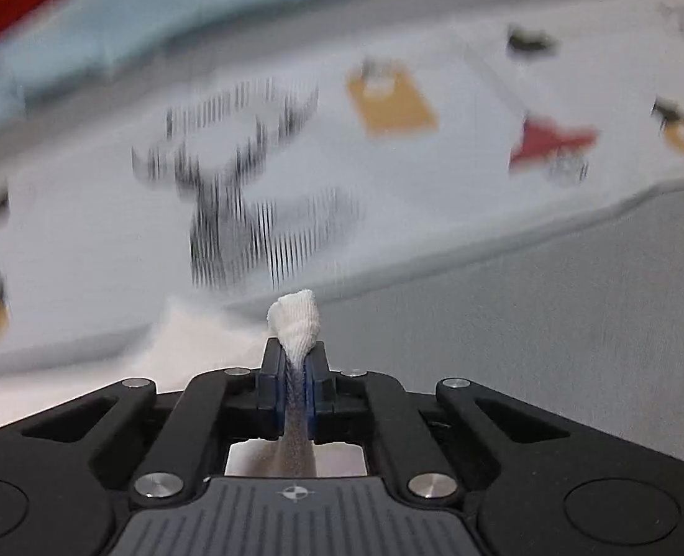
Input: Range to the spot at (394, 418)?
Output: 8.1 cm
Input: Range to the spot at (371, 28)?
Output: 47.9 cm
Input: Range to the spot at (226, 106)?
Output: 43.1 cm
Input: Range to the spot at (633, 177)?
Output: 27.8 cm
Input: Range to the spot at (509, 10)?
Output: 45.7 cm
